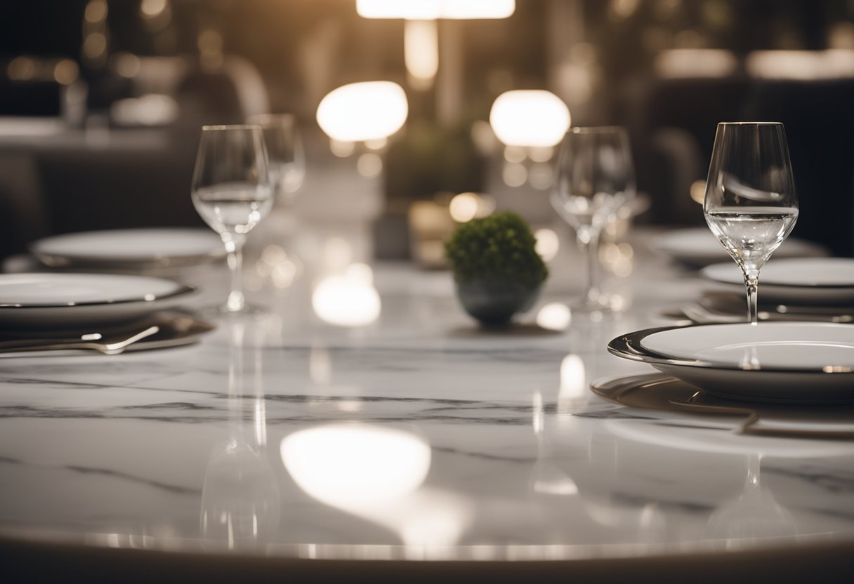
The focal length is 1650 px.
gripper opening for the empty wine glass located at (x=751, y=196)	0.08 meters
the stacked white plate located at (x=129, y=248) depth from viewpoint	2.26 meters
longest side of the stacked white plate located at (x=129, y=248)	0.26 meters
